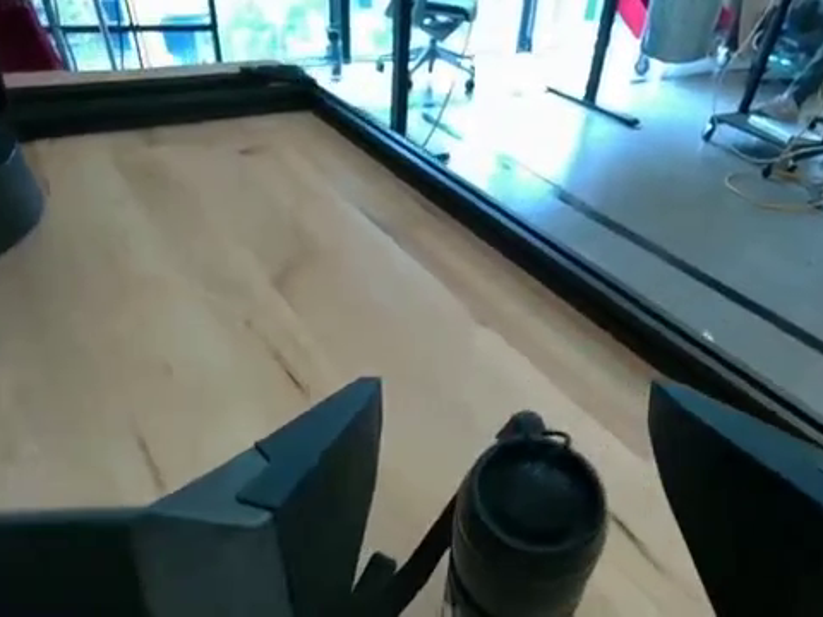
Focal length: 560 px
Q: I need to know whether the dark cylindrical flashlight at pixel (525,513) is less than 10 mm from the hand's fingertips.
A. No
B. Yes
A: A.
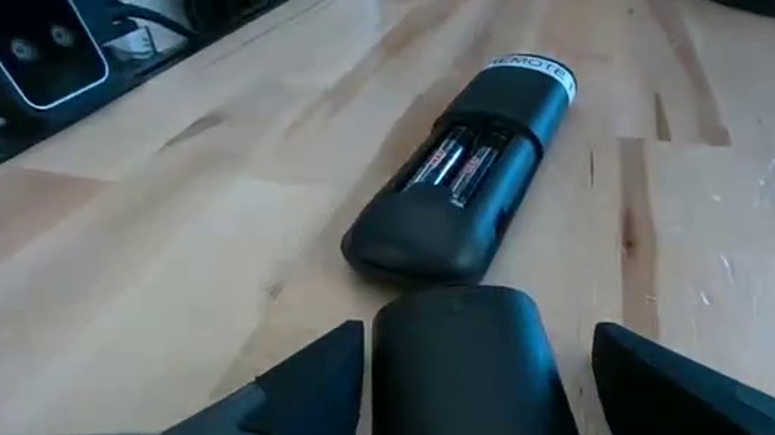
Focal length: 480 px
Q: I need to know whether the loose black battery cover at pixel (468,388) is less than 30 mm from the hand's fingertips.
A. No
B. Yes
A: B.
